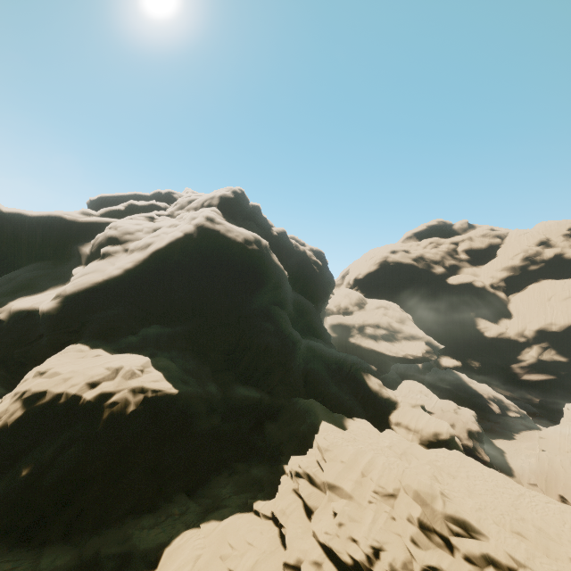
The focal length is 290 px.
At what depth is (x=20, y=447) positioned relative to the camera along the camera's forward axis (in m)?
13.8

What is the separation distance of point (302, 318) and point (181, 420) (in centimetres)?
3059

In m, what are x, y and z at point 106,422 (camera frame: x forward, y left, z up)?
(14.81, 9.28, -7.11)

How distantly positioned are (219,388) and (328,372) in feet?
56.7

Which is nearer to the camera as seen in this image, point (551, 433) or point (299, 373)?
point (299, 373)

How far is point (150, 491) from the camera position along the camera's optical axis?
1551 cm

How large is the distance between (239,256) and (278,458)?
20.5m

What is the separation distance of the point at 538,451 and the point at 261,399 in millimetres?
54864

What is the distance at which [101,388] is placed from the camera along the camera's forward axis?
52.2ft

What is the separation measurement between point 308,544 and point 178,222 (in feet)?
106

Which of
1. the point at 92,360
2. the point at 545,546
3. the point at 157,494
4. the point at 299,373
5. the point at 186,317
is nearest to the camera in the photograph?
the point at 545,546

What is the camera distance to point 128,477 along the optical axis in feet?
48.6

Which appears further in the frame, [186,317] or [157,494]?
[186,317]

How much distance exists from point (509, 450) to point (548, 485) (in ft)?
46.8

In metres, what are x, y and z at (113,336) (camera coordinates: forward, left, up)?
(22.50, 13.54, -4.04)

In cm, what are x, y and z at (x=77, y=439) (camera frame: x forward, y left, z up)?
(1416, 1033, -763)

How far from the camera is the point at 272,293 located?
1438 inches

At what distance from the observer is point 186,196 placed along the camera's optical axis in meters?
48.6

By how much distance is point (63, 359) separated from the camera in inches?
716

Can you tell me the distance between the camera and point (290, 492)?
14.3 meters

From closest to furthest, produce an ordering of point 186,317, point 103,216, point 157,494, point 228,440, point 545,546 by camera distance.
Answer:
point 545,546 < point 157,494 < point 228,440 < point 186,317 < point 103,216

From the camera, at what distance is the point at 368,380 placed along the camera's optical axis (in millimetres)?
37906

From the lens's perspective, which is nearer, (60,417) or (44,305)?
(60,417)
